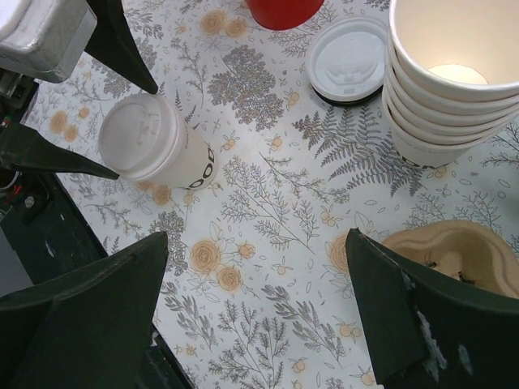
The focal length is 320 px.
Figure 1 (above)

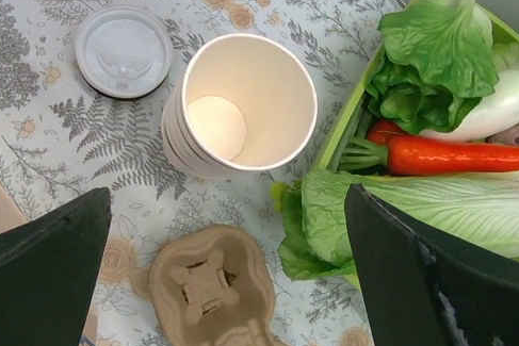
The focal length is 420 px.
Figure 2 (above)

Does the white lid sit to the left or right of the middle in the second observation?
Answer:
Left.
